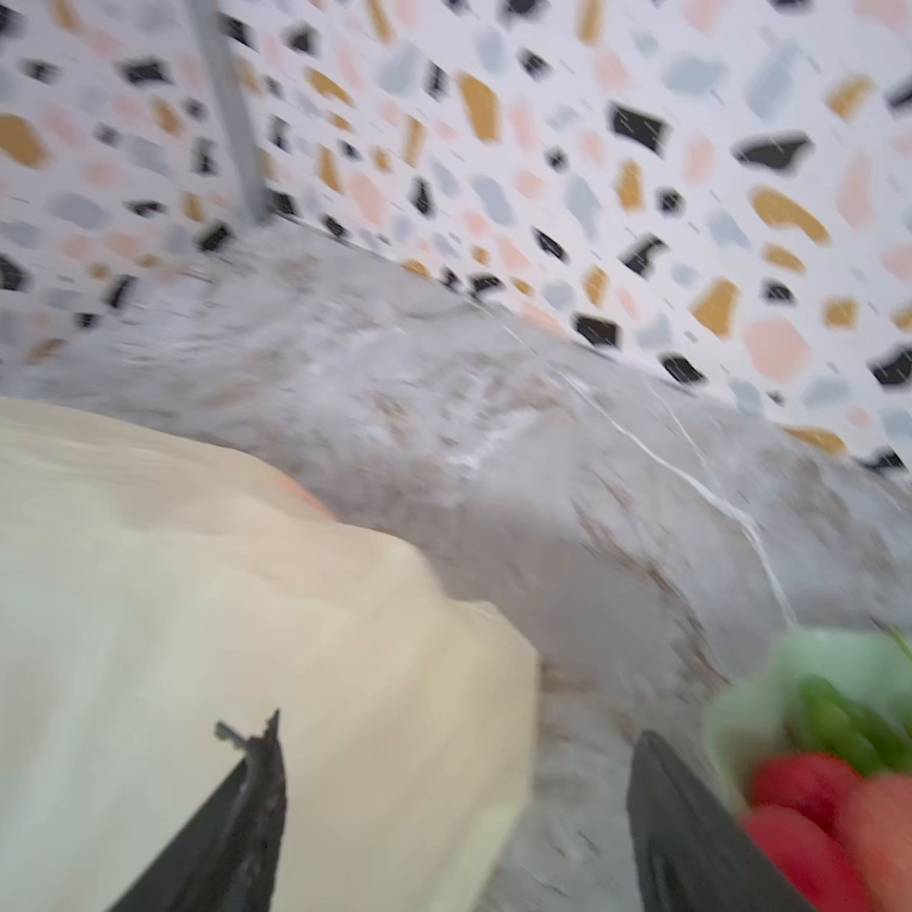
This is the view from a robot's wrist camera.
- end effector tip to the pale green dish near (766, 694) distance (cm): 28.8
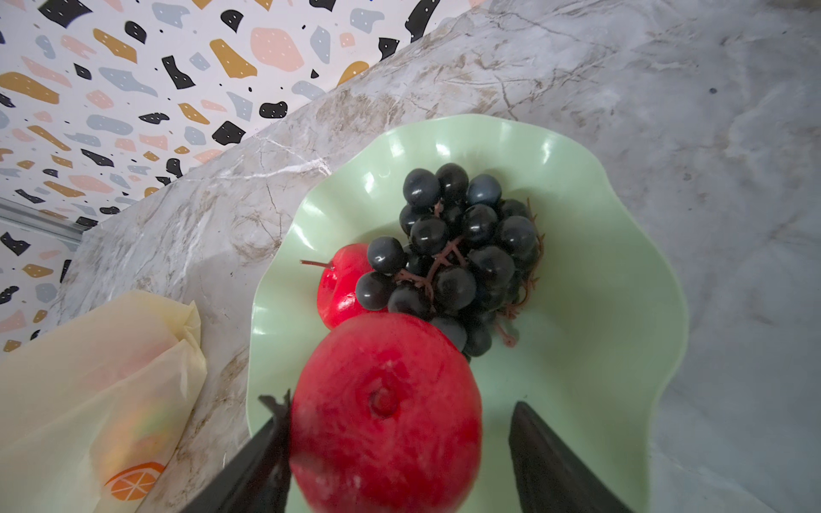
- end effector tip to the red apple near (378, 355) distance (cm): 3.1
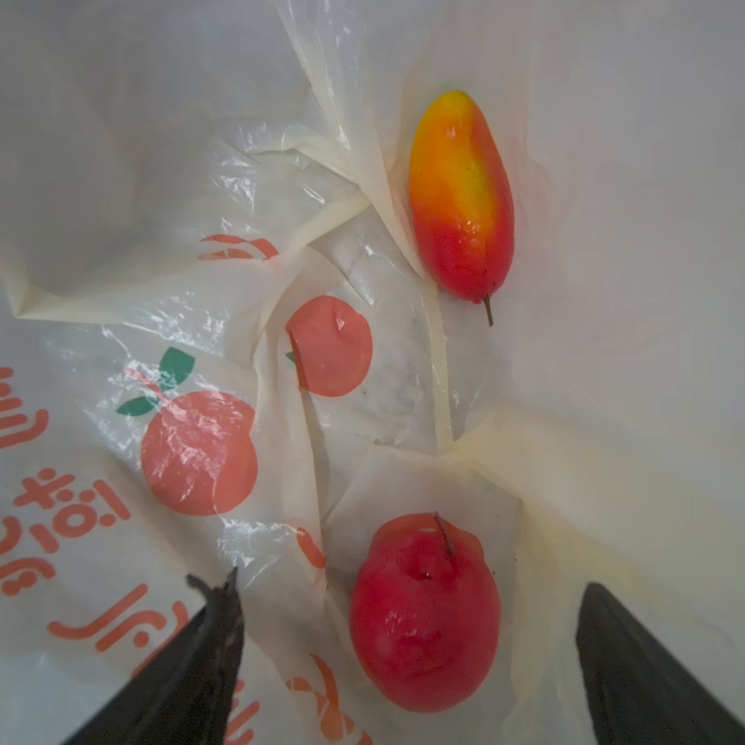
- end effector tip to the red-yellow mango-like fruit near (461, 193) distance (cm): 15.5
